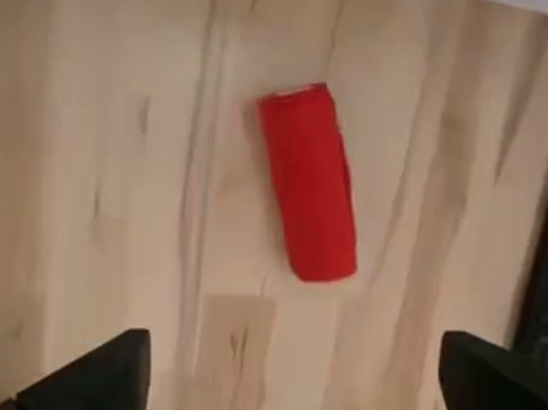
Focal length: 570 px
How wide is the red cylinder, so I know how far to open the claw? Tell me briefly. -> From the image, the width of the red cylinder is estimated at 4.3 centimeters.
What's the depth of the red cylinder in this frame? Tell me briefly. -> The estimated depth of the red cylinder from the camera is 30.1 centimeters.
